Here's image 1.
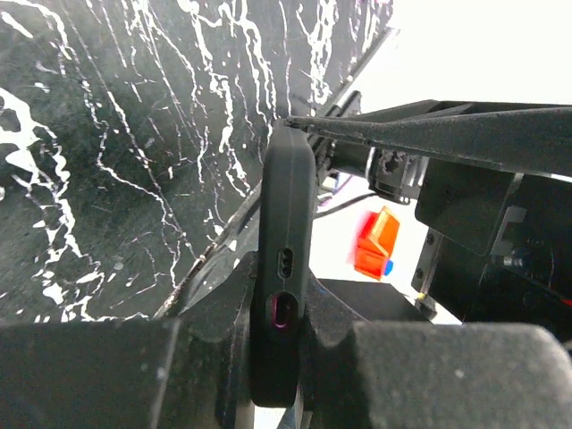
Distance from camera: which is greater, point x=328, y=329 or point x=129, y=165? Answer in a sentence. The more distant is point x=129, y=165.
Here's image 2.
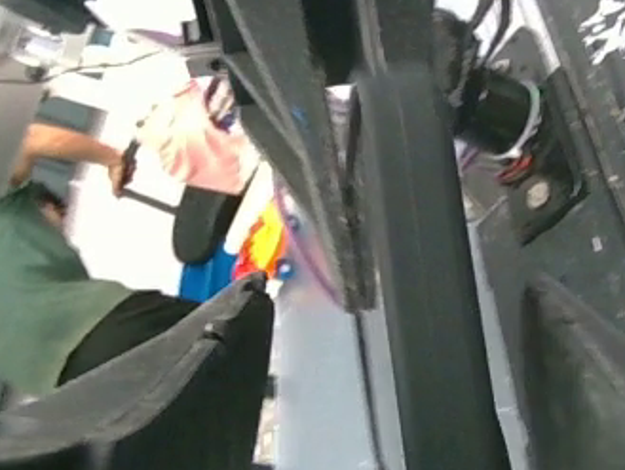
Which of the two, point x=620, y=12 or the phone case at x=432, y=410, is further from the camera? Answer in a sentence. Point x=620, y=12 is farther.
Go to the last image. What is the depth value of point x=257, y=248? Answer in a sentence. That's 0.968 meters.
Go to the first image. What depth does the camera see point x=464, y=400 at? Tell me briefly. 0.029 meters from the camera.
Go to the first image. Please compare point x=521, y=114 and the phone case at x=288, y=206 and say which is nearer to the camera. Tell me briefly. the phone case at x=288, y=206
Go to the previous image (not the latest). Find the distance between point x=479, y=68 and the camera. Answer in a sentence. Its depth is about 0.589 meters.
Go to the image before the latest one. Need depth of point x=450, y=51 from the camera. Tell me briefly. Looks like 0.595 meters.
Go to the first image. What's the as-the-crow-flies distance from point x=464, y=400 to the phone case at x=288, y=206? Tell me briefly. roughly 0.053 meters
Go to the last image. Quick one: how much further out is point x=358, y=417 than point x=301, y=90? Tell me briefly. Around 0.504 meters deeper.
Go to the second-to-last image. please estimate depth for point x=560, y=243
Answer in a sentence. Point x=560, y=243 sits about 0.133 meters away.
